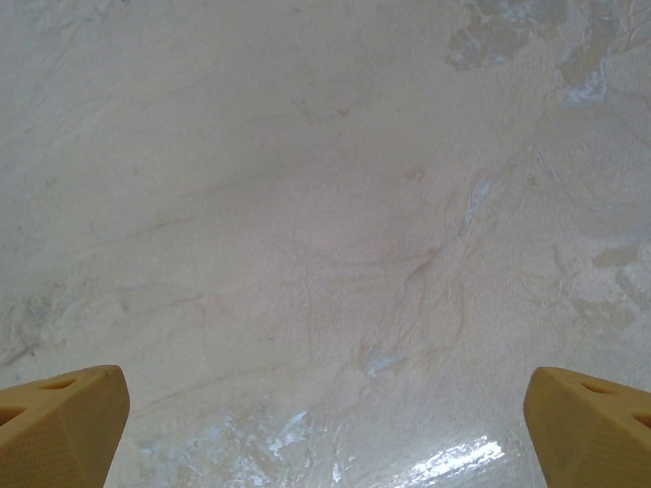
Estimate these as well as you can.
Q: what depth is the spot at pixel x=536, y=312 at
Reply in plain English.
A: Close to 0.186 m.
Q: How far does the camera sit from the spot at pixel x=609, y=111? Reply in plain English.
A: The camera is 0.182 m from the spot at pixel x=609, y=111.
Q: Depth to the spot at pixel x=197, y=395, please. Reply in plain English.
A: The depth is 0.217 m.
Q: Please report the distance between the lens and the spot at pixel x=32, y=367. Reply in plain English.
A: I'd say 0.238 m.
